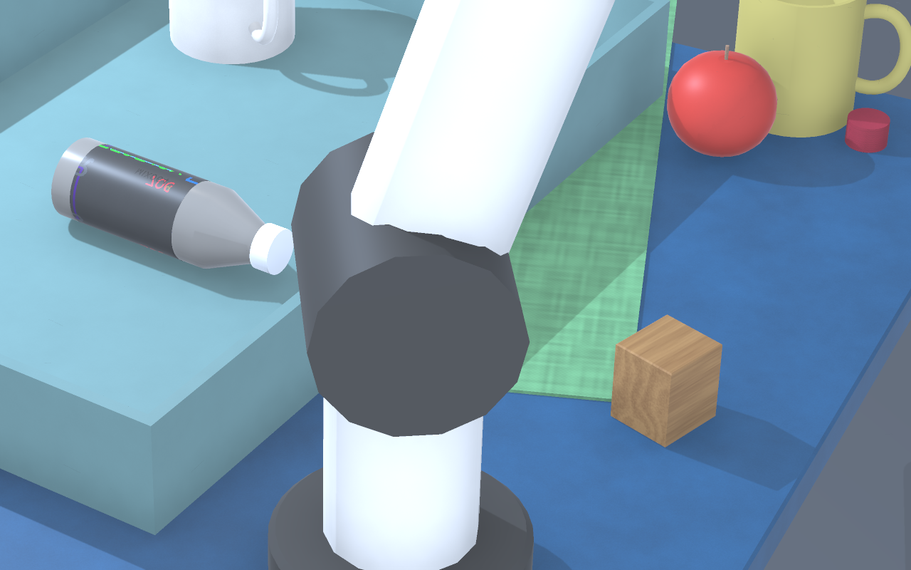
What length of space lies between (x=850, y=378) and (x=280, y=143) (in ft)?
1.449

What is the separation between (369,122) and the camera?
6.349 feet

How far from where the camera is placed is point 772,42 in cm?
191.2

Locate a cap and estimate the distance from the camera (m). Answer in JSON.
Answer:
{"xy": [867, 130], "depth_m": 1.921}

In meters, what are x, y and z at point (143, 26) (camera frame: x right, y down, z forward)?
(-0.228, -0.189, 2.043)

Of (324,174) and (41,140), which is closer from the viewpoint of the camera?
(324,174)

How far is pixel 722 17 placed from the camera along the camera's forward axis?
364.3 cm

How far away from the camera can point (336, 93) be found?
77.48 inches

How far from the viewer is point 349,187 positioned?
1.413 metres

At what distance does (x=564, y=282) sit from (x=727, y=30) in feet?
6.174

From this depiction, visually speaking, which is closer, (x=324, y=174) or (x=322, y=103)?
(x=324, y=174)

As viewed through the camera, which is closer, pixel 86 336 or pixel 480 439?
pixel 480 439

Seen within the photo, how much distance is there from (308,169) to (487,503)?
0.415m

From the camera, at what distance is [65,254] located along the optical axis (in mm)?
1786

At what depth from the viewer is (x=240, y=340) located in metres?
1.584

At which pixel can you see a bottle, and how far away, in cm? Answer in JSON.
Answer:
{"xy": [165, 209], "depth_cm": 175.2}

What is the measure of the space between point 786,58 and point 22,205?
52.7cm

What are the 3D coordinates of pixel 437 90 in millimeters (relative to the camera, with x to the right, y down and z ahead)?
(-9, -93, 1335)

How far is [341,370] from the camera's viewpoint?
138.0 cm
